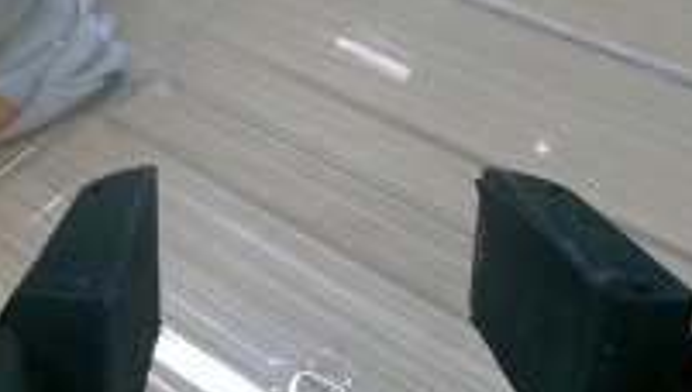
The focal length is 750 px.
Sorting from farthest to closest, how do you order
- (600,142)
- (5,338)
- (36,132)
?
(600,142) > (36,132) > (5,338)

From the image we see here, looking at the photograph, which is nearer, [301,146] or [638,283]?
[638,283]

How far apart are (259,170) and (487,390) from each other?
10.1 centimetres

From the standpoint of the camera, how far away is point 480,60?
309 mm

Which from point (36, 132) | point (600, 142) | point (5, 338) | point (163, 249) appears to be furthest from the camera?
point (600, 142)

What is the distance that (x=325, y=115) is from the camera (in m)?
0.276

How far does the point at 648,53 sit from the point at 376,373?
0.647ft

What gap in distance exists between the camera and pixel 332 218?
0.241m

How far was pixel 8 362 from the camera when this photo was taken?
65 mm

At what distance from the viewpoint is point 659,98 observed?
0.303 meters

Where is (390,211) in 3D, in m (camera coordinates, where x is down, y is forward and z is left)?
(0.005, 0.246, -0.014)

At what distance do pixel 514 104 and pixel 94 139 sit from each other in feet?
0.512

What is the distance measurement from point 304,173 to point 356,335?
64 mm

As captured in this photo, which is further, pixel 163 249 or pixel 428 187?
pixel 428 187

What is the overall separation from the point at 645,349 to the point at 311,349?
13.8cm

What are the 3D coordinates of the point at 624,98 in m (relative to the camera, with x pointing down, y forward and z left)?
(-0.038, 0.301, -0.105)

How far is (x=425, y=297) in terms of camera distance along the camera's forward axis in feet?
0.734

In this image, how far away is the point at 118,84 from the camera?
274mm

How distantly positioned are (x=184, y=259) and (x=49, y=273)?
0.489 feet

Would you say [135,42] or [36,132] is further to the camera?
[135,42]

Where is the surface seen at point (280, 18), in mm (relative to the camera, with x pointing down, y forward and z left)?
(-75, 315, 28)

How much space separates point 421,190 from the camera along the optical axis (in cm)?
25.4

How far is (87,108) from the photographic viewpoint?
26.3 centimetres
